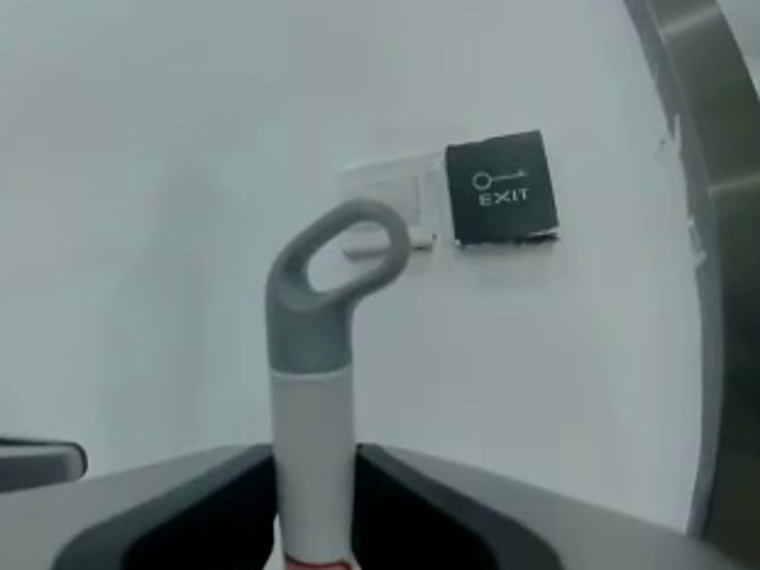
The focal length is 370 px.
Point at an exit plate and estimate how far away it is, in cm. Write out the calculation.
Pixel: (497, 194)
Opposite edges: (447, 198), (552, 183)
Span in pixels = √((552 - 447)² + (198 - 183)²) = 106 px
True span ≈ 8.9 cm
Depth = focal length · true span / span in pixels = 370 · 8.9 / 106 = 31.1 cm
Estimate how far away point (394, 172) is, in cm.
33.3
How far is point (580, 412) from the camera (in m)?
0.251
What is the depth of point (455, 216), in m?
0.305
